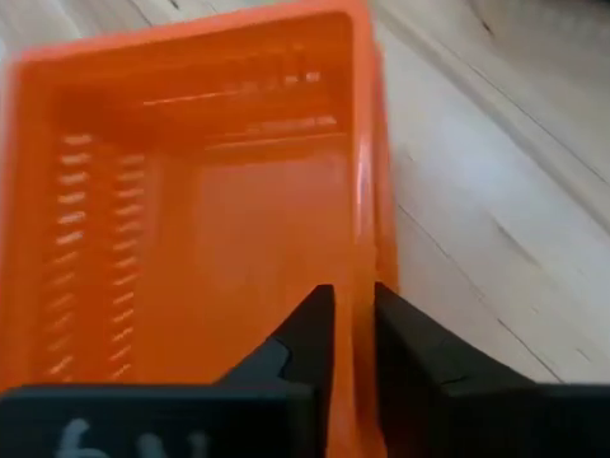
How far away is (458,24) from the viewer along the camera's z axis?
0.173m

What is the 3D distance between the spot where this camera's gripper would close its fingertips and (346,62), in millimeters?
72

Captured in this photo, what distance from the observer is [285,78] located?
0.136m

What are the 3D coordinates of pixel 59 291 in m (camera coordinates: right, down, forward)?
(-0.086, 0.022, 0.144)

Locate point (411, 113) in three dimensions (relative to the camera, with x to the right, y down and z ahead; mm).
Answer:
(45, -49, 175)

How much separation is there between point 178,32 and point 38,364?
0.376 feet

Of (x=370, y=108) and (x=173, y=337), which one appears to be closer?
(x=370, y=108)

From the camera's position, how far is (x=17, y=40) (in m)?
0.257

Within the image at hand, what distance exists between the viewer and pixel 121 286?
16.9cm

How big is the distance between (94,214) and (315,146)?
0.091m

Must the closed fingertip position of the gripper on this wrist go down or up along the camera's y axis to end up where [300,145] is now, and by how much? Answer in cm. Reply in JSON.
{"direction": "up", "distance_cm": 5.3}

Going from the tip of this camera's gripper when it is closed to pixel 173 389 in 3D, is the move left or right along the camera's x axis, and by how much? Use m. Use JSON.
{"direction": "left", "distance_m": 0.022}

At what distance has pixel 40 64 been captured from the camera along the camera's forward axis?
0.131 meters

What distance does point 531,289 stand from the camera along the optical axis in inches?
6.00

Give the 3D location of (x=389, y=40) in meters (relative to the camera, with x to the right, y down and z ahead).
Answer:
(0.037, -0.083, 0.181)

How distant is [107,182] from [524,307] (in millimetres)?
168

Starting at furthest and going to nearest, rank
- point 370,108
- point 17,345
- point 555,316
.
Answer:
1. point 555,316
2. point 17,345
3. point 370,108

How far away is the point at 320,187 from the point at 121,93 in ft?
0.265

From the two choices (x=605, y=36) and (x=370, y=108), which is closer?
(x=370, y=108)

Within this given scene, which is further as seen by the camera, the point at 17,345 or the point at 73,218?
the point at 73,218

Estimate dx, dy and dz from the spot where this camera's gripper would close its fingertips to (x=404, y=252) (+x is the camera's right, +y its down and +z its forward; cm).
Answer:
(3.0, -0.9, 5.8)

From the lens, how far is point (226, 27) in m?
0.116

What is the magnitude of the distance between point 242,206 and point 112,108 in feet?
0.202

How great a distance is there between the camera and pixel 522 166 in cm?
15.9

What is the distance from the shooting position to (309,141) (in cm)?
16.9

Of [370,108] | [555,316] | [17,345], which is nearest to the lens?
[370,108]

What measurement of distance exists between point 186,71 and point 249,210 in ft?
0.200
